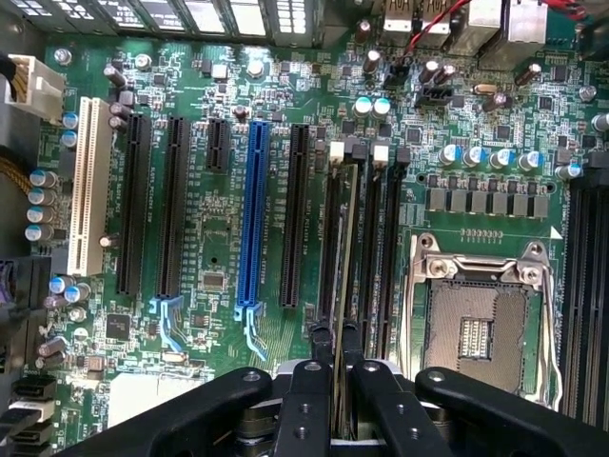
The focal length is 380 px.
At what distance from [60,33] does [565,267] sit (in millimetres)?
286

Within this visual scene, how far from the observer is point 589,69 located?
0.190m

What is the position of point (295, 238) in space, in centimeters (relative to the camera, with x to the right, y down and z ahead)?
(-0.4, 0.3, 18.2)

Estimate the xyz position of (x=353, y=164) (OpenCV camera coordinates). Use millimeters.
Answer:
(24, -33, 183)

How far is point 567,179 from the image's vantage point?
0.189 meters

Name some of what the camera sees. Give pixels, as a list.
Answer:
- ram (345, 267)

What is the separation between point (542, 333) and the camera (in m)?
0.189

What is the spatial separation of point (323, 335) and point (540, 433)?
8.2 centimetres

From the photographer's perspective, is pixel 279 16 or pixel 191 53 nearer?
pixel 279 16

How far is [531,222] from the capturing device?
18.9 cm

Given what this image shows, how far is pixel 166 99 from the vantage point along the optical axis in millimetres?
192

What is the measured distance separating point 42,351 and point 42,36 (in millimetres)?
160

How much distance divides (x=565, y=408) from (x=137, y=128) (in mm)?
254

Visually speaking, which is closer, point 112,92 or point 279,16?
point 279,16

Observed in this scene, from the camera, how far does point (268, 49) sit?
19.1 centimetres

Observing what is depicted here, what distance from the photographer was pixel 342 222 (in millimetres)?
188

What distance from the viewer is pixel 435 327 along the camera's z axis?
0.615 feet
